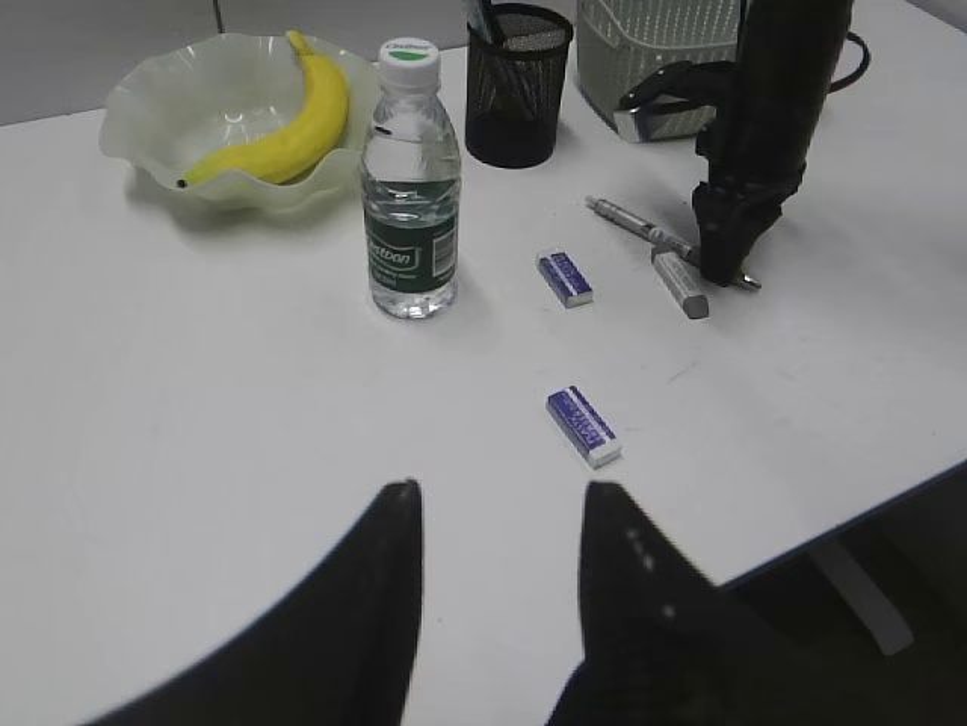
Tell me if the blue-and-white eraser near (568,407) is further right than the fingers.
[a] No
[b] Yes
b
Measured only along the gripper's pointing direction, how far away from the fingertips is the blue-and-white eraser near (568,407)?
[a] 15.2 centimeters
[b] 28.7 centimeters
b
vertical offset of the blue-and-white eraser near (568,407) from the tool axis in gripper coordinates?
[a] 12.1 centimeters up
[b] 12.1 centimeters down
b
